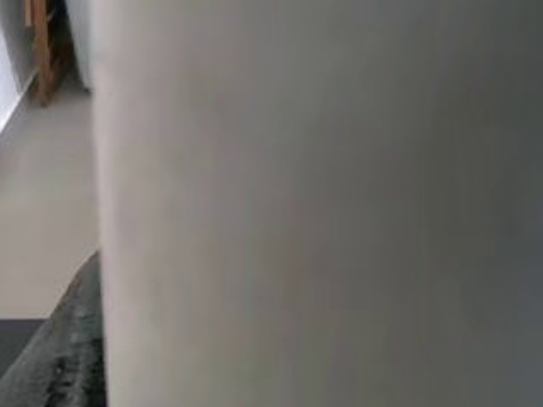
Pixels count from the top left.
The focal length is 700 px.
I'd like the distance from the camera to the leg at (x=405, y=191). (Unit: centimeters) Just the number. 5.8
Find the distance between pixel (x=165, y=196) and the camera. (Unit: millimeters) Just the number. 64
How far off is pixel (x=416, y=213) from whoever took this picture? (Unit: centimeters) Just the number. 5.9
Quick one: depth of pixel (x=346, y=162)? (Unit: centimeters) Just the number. 5.9
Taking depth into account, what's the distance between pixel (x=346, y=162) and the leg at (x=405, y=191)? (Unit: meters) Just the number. 0.005
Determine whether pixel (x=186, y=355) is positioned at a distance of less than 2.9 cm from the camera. Nope.
